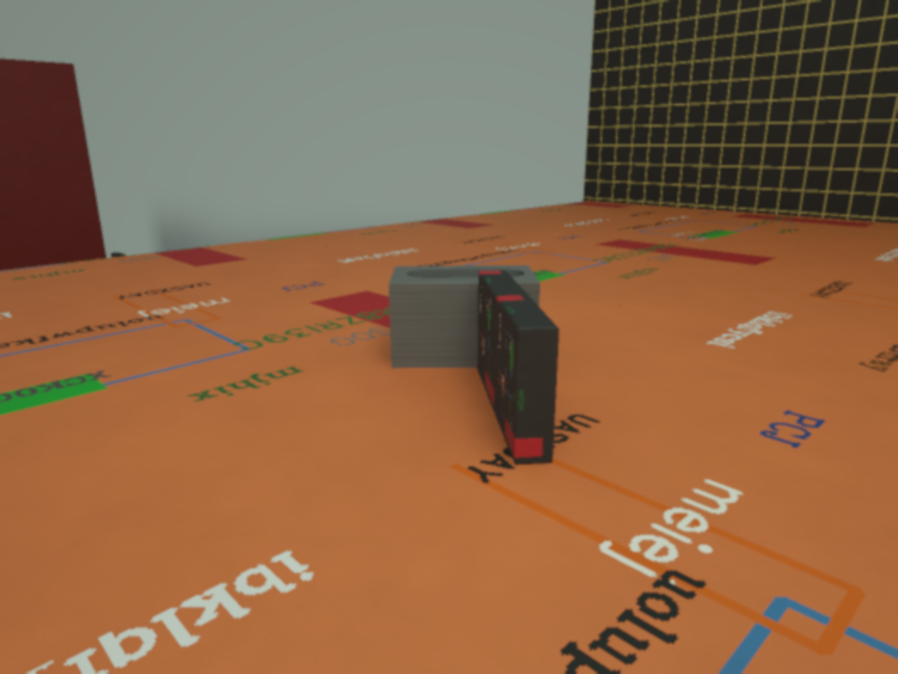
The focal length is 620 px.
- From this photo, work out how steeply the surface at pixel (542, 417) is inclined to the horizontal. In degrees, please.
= 90
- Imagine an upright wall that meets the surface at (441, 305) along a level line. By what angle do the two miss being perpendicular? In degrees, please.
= 90
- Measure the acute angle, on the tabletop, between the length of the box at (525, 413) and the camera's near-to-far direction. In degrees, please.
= 5
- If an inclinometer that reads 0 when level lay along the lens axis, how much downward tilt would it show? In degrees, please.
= 17
